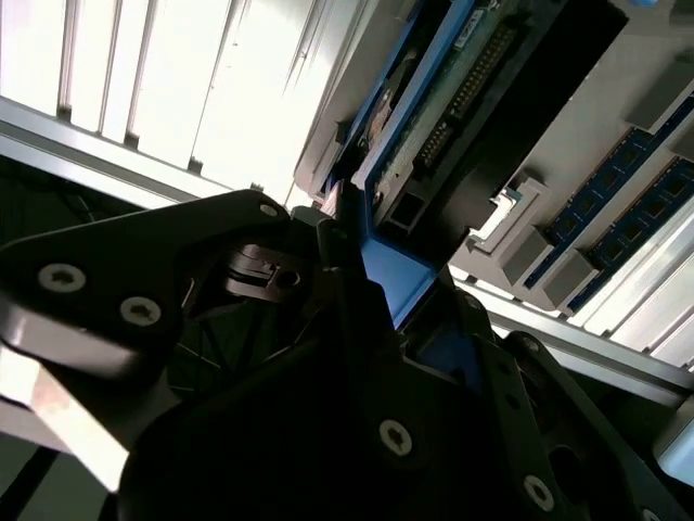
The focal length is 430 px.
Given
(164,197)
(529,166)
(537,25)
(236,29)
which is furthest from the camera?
(164,197)

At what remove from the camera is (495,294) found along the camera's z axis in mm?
310

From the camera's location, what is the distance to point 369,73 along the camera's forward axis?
221mm

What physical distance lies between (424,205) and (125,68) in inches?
8.29

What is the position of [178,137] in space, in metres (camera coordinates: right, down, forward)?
(-0.101, -0.073, 0.257)

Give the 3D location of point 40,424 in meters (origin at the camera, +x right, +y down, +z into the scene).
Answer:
(-0.051, 0.028, 0.071)

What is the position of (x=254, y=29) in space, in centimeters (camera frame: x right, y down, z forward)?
(-4.9, -12.2, 22.7)

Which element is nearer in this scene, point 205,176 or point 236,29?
point 236,29

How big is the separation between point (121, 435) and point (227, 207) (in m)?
0.057

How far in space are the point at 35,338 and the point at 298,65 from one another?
210 millimetres

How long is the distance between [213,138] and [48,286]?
8.27 inches

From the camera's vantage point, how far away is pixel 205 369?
4.737ft

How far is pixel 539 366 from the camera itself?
109mm

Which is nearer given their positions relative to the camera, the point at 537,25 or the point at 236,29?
the point at 537,25

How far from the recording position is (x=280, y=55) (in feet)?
0.765

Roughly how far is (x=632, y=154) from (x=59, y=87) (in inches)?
12.74

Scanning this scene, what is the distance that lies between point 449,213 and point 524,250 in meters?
0.183

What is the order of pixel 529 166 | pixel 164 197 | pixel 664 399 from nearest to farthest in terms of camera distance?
1. pixel 529 166
2. pixel 164 197
3. pixel 664 399

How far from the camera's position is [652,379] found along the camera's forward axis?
0.349 metres

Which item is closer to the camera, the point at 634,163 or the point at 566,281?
the point at 634,163

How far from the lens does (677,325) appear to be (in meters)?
0.319

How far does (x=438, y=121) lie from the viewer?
0.115 metres

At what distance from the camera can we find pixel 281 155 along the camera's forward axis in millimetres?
262
